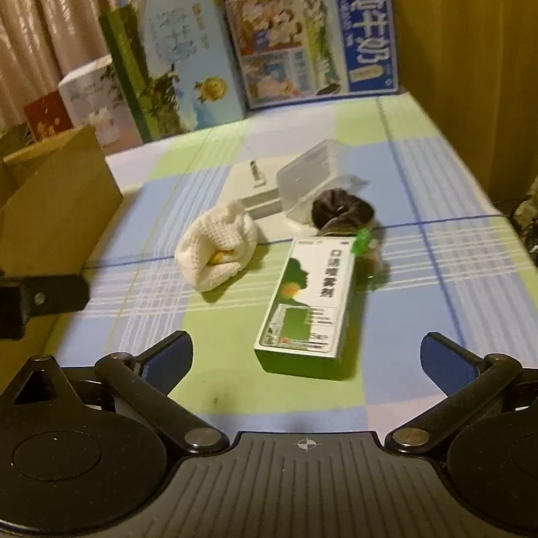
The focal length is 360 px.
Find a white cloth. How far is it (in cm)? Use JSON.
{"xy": [218, 243], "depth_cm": 30.9}
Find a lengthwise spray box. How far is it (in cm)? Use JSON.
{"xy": [300, 340], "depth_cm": 22.9}
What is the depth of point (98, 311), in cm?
32.1
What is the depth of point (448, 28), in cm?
58.4
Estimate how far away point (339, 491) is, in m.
0.04
